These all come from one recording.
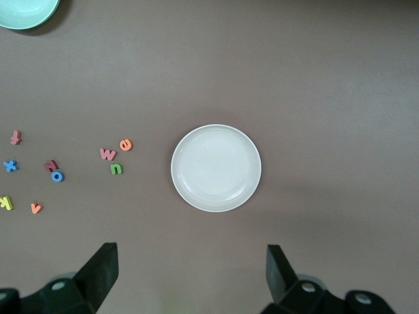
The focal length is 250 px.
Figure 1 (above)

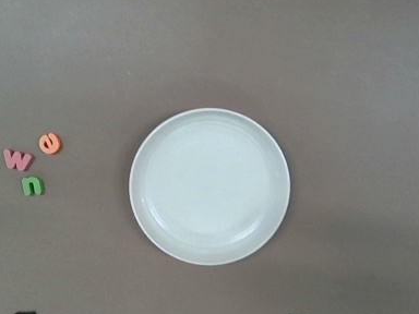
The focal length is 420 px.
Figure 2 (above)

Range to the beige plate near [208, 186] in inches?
In camera coordinates, the beige plate near [208, 186] has a depth of 21.2 inches.
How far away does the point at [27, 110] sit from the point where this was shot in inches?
The camera is separated from the point at [27, 110] by 20.9 inches.
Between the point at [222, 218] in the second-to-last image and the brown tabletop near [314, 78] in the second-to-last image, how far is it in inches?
The estimated distance from the point at [222, 218] in the second-to-last image to the brown tabletop near [314, 78] in the second-to-last image is 14.8 inches.
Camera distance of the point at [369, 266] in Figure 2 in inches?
The depth of the point at [369, 266] in Figure 2 is 22.0 inches.
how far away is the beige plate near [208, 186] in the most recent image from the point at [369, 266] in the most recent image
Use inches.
Taking depth into account, the point at [369, 266] in the most recent image and the beige plate near [208, 186] in the most recent image are 9.4 inches apart.
